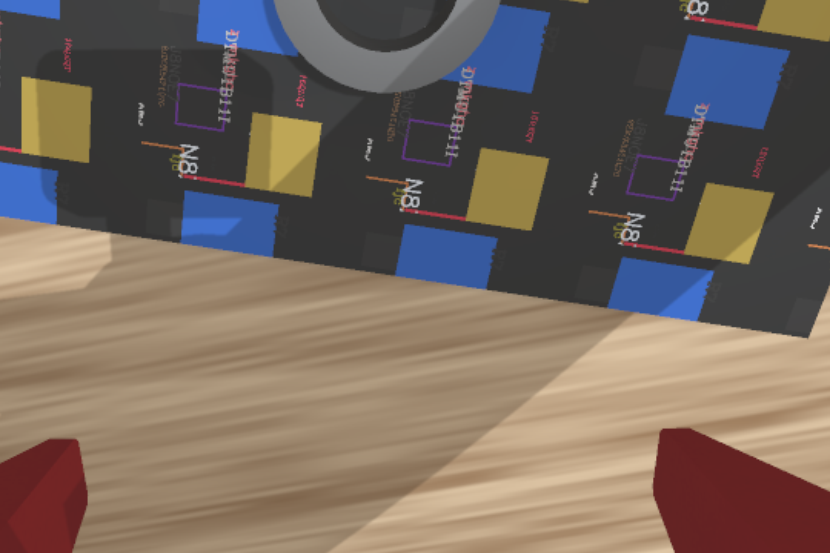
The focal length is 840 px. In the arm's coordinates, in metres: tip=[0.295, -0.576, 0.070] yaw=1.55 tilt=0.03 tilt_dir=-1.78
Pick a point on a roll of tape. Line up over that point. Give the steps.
Roll of tape: pixel (412, 49)
Where the gripper would land: (375, 181)
Error right in the image ≈ 0.009 m
Error up in the image ≈ 0.037 m
Image right, in the arm's axes = (cos(yaw), sin(yaw)) = (cos(1.55), sin(1.55)) = (0.021, 1.000)
Image up, in the arm's axes = (-sin(yaw), cos(yaw)) = (-1.000, 0.021)
Move = error right · image right + error up · image up = 0.009 · (0.021, 1.000) + 0.037 · (-1.000, 0.021) = (-0.037, 0.010) m
Target = tip + move = (0.295, -0.576) + (-0.037, 0.010) = (0.258, -0.566) m
Distance to move = √((-0.037)² + 0.010²) = 0.038 m
Lined up to begin with (within 0.02 m)? 0.038 ≥ 0.02, so no
